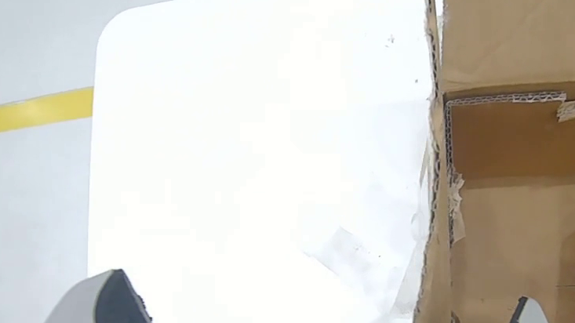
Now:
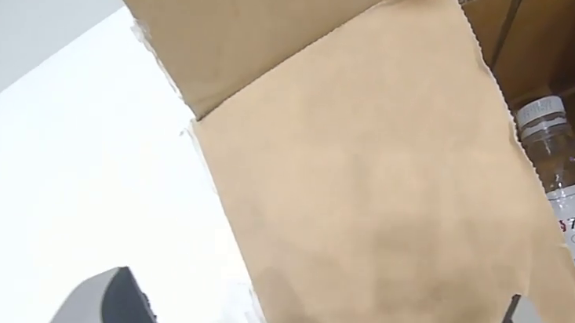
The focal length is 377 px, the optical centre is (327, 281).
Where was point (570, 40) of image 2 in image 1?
out of view
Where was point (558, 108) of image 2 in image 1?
out of view
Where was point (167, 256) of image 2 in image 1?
[292, 188]
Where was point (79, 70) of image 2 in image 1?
[271, 8]
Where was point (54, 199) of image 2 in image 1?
[207, 105]
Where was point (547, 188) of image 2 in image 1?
out of view
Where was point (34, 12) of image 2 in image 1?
out of view
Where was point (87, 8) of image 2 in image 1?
out of view
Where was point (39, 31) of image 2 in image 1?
out of view
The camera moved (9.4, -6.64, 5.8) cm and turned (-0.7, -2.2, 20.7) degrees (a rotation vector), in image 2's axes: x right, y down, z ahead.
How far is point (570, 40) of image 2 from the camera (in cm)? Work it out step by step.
In image 1: out of view, so can't triangulate
Depth ≈ 21.9 cm
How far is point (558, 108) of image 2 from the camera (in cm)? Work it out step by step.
In image 1: out of view, so can't triangulate
Depth ≈ 24.4 cm
